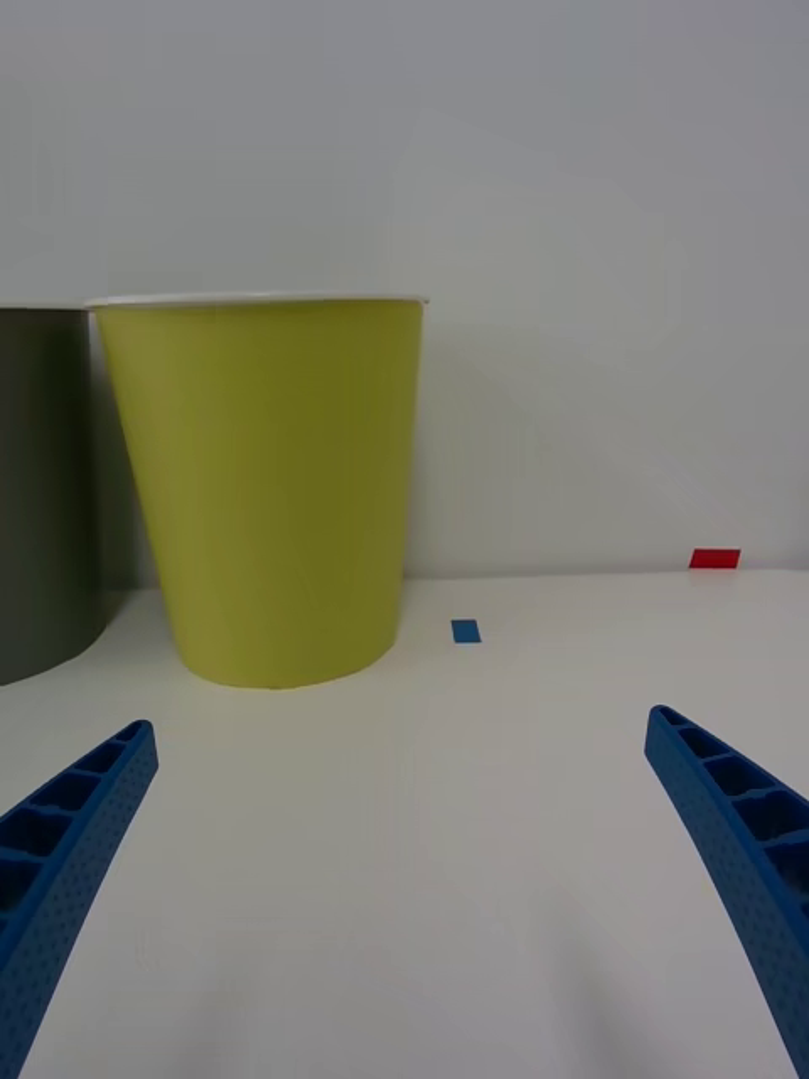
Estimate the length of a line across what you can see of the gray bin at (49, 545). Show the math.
Actual span ≈ 22.5 cm
Opposite edges: (51, 311), (51, 665)
Span in the image = 665 - 311 = 354 px
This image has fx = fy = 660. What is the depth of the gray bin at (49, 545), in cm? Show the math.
Distance = focal length · actual span / span in the image = 660 · 22.5 / 354 = 41.9 cm
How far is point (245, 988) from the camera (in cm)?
22.3
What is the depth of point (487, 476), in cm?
56.2
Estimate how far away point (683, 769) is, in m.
0.13
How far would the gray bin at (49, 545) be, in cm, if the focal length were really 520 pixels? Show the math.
Distance = focal length · actual span / span in the image = 520 · 22.5 / 354 = 33.1 cm
